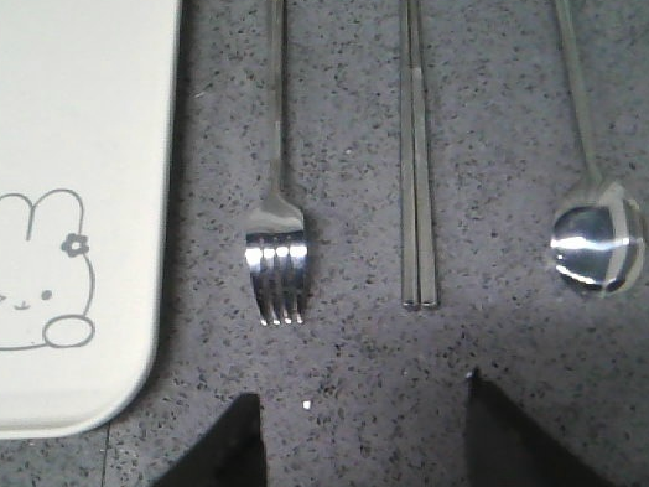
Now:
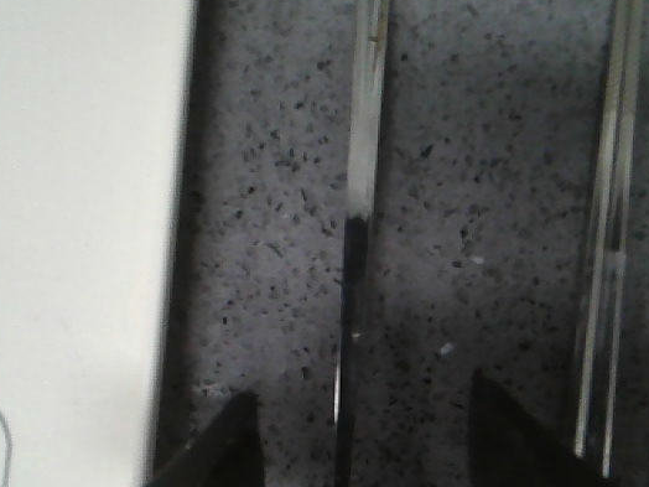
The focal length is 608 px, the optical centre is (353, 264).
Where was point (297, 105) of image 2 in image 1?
[239, 31]
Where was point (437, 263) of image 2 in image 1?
[323, 92]
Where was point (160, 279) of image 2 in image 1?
[168, 107]
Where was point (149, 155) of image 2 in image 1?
[160, 60]
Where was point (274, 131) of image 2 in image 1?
[227, 44]
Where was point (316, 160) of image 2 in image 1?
[251, 54]
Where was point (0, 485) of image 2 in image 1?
[77, 232]
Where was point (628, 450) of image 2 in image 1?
[442, 168]
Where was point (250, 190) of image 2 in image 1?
[216, 72]
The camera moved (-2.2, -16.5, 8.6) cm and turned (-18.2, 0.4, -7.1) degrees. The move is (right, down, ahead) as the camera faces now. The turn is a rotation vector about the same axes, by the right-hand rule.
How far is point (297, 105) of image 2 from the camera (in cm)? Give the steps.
Same point in image 1: (239, 31)
Lens distortion: small
With the camera's turn undone = (239, 31) rotated by (18.2, -0.4, 7.1) degrees = (260, -248)
Shift in y = -248 − 105 = -353 px
Pixels from centre = -248 − 264 = -512 px
Depth = (focal length × move down − pixels from centre × move ahead) / shift = (608 × (-16.5) − (-512) × 8.6) / (-353) = (-10032 − (-4403.2)) / (-353) = -5628.8 / (-353) = 15.9 cm
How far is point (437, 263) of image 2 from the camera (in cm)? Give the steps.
Same point in image 1: (323, 92)
Lens distortion: small
With the camera's turn undone = (323, 92) rotated by (18.2, -0.4, 7.1) degrees = (352, -149)
Shift in y = -149 − 263 = -412 px
Pixels from centre = -149 − 264 = -413 px
Depth = (focal length × move down − pixels from centre × move ahead) / shift = (608 × (-16.5) − (-413) × 8.6) / (-412) = (-10032 − (-3551.8)) / (-412) = -6480.2 / (-412) = 15.7 cm
